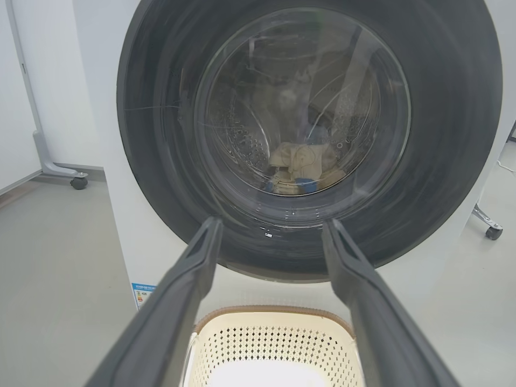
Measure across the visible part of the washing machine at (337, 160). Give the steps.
Physical size ~ 57.4 cm
Edges: (104, 160), (495, 160)
Size in pixels = 495 - 104 = 391 px
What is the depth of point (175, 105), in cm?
35.1
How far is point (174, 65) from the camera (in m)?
0.32
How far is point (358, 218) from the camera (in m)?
0.42
